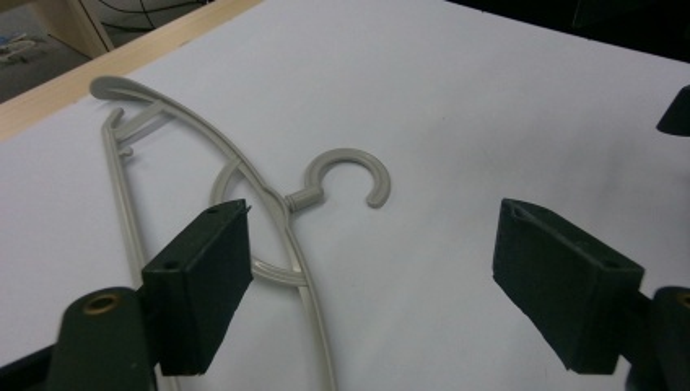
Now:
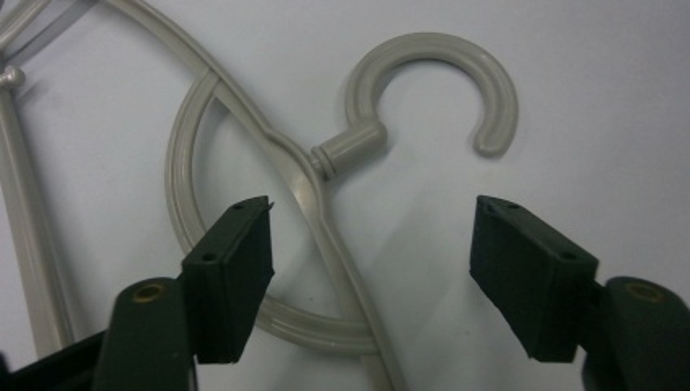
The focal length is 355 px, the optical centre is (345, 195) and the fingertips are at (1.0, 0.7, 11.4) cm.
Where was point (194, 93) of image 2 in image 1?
[227, 167]
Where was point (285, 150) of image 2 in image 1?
[272, 196]
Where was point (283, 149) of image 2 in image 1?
[271, 195]
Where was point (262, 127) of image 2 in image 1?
[261, 184]
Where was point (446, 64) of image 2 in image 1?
[357, 163]
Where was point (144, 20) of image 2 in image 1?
[202, 128]
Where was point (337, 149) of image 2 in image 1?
[298, 196]
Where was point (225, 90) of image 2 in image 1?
[244, 165]
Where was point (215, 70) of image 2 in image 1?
[240, 156]
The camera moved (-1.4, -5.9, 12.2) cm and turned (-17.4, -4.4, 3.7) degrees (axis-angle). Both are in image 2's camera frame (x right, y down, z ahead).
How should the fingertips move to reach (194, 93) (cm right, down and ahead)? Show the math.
Match in image 1: (227, 167)
Lens distortion: small
Without the rotation = (227, 167) rotated by (17.4, 4.4, -3.7) degrees = (244, 62)
Disparity in x = 244 - 194 = 50 px
Pixels from centre = 244 - 345 = -101 px
Depth = (focal length * move right - pixels from centre * move ahead) / disparity = (355 * (-1.4) - (-101) * 12.2) / 50 = (-497 - (-1232.2)) / 50 = 735.2 / 50 = 14.7 cm
Right of the camera = (x - centre x) * depth / focal length = (194 - 345) * 14.7 / 355 = -6.3 cm
Down from the camera = (y - centre y) * depth / focal length = (93 - 195) * 14.7 / 355 = -4.2 cm
From the fingertips = (right, down, depth) - fingertips = (-6.3, -4.2, 14.7) - (1.0, 0.7, 11.4) = (-7.3, -4.9, 3.3) cm
Would closing now pinch that exact spot? no
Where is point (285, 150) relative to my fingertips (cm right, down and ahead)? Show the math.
Match in image 1: (272, 196)
Lens distortion: small
Without the rotation = (272, 196) rotated by (17.4, 4.4, -3.7) degrees = (294, 90)
Disparity in y = 90 - 150 = -60 px
Pixels from centre = 90 - 195 = -105 px
Depth = (focal length * move down - pixels from centre * move ahead) / disparity = (355 * (-5.9) - (-105) * 12.2) / (-60) = (-2094.5 - (-1281)) / (-60) = -813.5 / (-60) = 13.6 cm
Right of the camera = (x - centre x) * depth / focal length = (285 - 345) * 13.6 / 355 = -2.3 cm
Down from the camera = (y - centre y) * depth / focal length = (150 - 195) * 13.6 / 355 = -1.7 cm
From the fingertips = (right, down, depth) - fingertips = (-2.3, -1.7, 13.6) - (1.0, 0.7, 11.4) = (-3.3, -2.4, 2.2) cm
Would closing now pinch that exact spot? no
